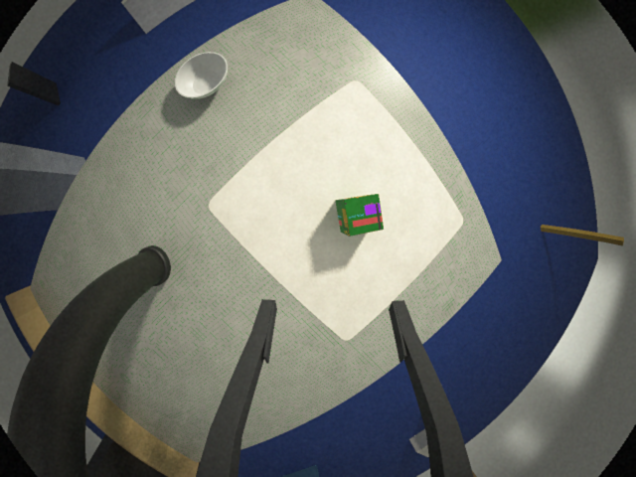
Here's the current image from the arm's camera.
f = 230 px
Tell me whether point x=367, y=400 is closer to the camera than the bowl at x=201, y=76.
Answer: no
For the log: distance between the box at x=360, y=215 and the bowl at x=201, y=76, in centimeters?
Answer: 47 cm
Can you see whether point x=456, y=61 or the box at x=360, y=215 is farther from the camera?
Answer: point x=456, y=61
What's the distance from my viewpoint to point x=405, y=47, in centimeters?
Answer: 120 cm
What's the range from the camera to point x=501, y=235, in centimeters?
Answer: 152 cm
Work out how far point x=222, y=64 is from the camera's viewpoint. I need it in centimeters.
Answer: 36 cm
